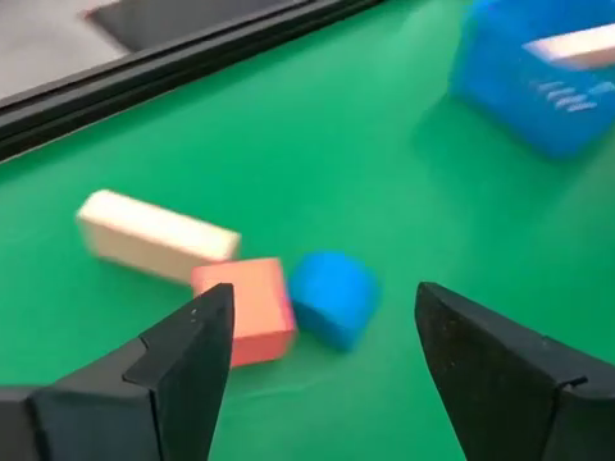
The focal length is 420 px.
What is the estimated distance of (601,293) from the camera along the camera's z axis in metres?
0.22

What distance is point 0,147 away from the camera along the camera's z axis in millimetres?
200

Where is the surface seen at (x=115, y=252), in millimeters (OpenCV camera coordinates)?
(-85, 10, 179)

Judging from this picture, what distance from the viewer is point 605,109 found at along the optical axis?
24.1 cm

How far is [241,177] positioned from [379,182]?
80 millimetres

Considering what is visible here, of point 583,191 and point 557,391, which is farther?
point 583,191

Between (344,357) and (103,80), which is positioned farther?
(103,80)

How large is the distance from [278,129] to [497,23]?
0.485 feet

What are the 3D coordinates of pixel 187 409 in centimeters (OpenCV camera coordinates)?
(-2.1, 3.1, 7.0)

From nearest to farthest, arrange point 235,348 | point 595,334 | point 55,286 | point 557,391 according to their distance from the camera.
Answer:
point 557,391 → point 235,348 → point 55,286 → point 595,334

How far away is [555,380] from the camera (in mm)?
60

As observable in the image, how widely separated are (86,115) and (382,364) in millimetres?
203

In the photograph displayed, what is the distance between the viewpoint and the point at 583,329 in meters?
0.21

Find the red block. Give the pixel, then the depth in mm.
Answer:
(246, 309), 151 mm

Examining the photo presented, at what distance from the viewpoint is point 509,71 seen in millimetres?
265

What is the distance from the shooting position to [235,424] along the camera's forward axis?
0.507 feet

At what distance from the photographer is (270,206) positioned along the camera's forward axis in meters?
0.22

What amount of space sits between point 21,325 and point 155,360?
0.442 ft
